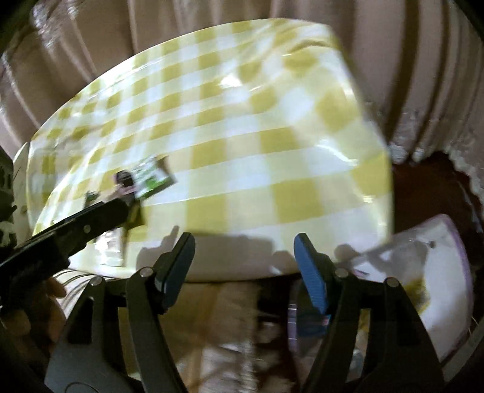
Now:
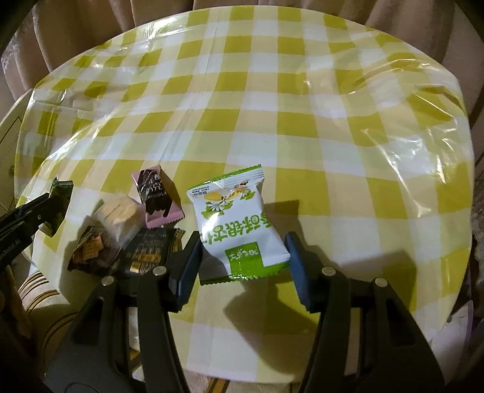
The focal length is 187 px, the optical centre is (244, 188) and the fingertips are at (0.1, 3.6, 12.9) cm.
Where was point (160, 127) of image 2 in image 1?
[128, 146]
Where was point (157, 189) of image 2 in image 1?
[127, 178]
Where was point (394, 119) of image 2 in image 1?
[280, 83]
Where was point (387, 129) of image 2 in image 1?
[276, 93]
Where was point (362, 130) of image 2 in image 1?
[260, 102]
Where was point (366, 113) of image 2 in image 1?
[262, 89]
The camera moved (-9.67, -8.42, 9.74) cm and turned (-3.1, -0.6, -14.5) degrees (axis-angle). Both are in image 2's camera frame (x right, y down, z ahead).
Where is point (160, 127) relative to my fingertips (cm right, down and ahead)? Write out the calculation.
In image 1: (128, 146)
Lens distortion: too large to triangulate
Depth ≈ 25.3 cm
Right of the camera ≈ -12.8 cm
Down from the camera ≈ -9.2 cm
From the fingertips = (right, down, depth) - fingertips = (-12.8, -9.2, 25.3) - (0.1, 3.6, 12.9) = (-12.9, -12.8, 12.4) cm
Between the fingers? no
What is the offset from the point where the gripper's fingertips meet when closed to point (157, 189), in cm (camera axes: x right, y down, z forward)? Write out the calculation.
In image 1: (127, 178)
Lens distortion: too large to triangulate
Depth ≈ 16.9 cm
Right of the camera ≈ -8.5 cm
Down from the camera ≈ 0.1 cm
From the fingertips = (right, down, depth) - fingertips = (-8.5, 0.1, 16.9) - (0.1, 3.6, 12.9) = (-8.6, -3.5, 4.0) cm
Between the fingers? no
